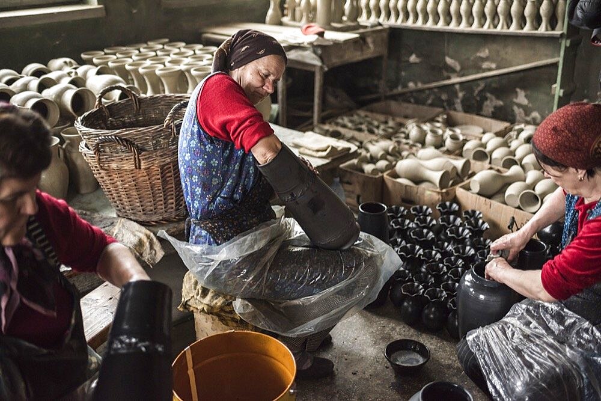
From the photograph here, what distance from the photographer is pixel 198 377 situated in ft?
6.10

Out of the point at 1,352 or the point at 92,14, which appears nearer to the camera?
the point at 1,352

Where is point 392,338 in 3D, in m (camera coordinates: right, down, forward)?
(0.46, 0.69, 2.86)

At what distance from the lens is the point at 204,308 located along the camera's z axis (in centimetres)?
230

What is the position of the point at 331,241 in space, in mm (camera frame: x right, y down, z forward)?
(126, 166, 2318)

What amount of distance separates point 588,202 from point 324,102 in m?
4.40

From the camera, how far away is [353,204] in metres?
4.20

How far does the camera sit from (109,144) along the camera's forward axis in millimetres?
2562

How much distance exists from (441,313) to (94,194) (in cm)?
201

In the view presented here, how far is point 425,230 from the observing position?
3.41 meters

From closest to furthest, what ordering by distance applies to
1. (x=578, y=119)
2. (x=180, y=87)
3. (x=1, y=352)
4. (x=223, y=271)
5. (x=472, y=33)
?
(x=1, y=352) → (x=578, y=119) → (x=223, y=271) → (x=180, y=87) → (x=472, y=33)

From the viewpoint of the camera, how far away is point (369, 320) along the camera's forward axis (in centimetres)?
300

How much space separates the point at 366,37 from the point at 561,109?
3.97m

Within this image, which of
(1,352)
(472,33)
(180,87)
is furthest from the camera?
(472,33)

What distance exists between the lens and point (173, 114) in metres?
2.64

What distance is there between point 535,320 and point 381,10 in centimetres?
468

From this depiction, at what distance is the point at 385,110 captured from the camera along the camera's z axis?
6117 mm

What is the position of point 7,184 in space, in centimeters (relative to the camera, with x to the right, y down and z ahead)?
(-58, -3, 114)

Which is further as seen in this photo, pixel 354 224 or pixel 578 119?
pixel 354 224

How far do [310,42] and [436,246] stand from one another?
8.07 feet

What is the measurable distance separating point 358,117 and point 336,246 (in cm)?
343

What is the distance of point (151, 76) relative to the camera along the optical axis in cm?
414

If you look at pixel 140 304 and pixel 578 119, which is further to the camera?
pixel 578 119
